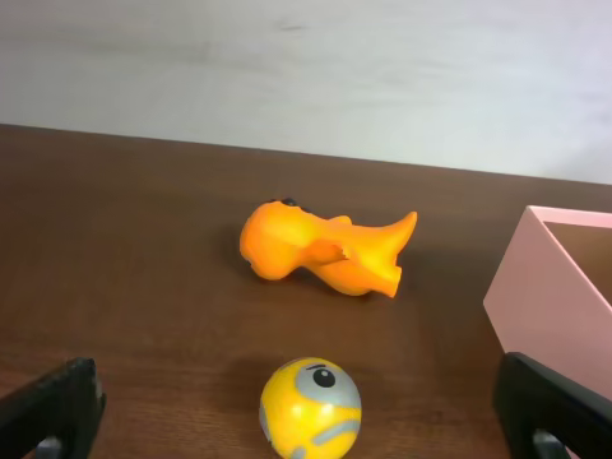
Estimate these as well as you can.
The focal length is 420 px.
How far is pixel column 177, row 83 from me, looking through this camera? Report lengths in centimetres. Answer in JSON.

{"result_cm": 57.5}

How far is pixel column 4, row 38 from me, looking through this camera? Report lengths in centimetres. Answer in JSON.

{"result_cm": 55.2}

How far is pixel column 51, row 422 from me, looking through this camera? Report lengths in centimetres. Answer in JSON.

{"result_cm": 7.6}

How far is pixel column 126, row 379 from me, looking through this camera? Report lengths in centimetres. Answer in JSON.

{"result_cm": 27.2}

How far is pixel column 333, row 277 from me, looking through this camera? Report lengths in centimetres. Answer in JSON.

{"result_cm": 33.6}

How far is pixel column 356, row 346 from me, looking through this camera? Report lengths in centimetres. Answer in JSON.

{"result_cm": 31.5}

